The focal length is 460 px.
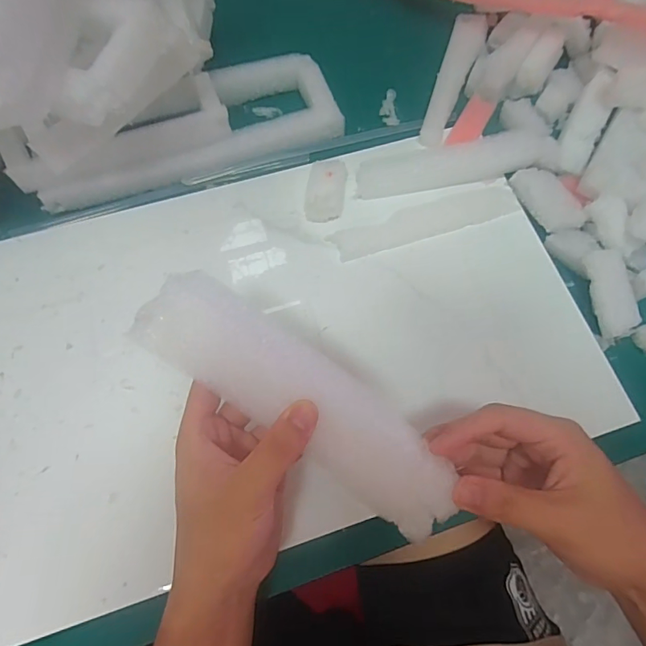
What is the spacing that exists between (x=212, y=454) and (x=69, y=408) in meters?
0.155

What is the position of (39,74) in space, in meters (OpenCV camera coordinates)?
(-0.165, -0.145, 0.265)

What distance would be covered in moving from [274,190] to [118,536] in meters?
0.294

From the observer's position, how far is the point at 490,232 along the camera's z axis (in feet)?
1.288

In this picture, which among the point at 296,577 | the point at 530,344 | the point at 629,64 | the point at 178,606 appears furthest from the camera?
the point at 629,64

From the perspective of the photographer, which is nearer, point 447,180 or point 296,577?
point 296,577

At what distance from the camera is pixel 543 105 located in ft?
1.394

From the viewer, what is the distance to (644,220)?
0.372 m

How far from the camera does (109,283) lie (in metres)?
0.375

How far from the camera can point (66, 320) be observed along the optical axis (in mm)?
361

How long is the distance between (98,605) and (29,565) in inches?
2.20

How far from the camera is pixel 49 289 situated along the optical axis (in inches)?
14.56

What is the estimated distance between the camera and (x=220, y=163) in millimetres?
414

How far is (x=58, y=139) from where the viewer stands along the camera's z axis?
33.4 centimetres

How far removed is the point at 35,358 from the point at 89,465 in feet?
0.315

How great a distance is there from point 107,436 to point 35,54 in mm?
248

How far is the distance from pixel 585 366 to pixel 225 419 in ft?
0.920

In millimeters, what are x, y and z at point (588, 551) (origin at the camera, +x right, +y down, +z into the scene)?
(136, 117, 232)

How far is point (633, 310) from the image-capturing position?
1.210ft

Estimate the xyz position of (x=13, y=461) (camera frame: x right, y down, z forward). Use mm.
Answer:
(-221, 98, 324)

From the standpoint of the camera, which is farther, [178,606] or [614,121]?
[614,121]

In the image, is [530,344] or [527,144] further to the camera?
[527,144]

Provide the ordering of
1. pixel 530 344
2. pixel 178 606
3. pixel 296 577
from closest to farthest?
1. pixel 178 606
2. pixel 296 577
3. pixel 530 344
